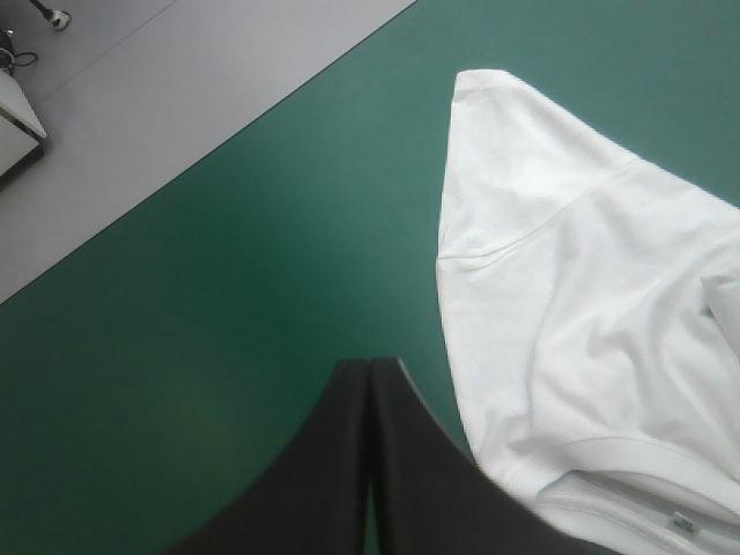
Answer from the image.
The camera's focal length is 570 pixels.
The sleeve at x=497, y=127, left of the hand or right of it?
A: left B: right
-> B
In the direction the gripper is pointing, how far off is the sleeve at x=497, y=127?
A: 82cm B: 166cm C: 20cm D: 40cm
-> D
